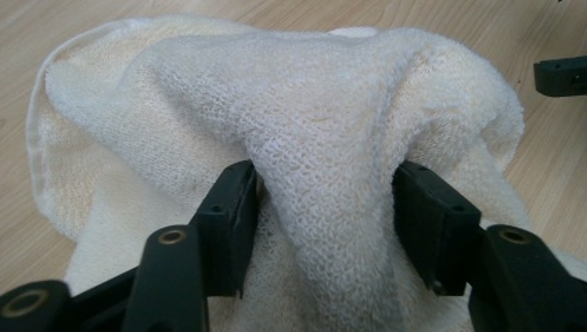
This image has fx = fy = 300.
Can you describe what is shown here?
A black two-fingered gripper is around a bunched-up part of a cream towel lying on a light wood-grain surface, with part of a dark object at the right edge.
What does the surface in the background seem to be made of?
Light wood or wood-look laminate
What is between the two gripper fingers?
A cream towel
ok so the towel at (312, 104) and the spot at pixel (506, 205), which one is further away from the camera in this shot
spot at pixel (506, 205)
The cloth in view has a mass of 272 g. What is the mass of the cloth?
The cloth has a mass of 272 g.
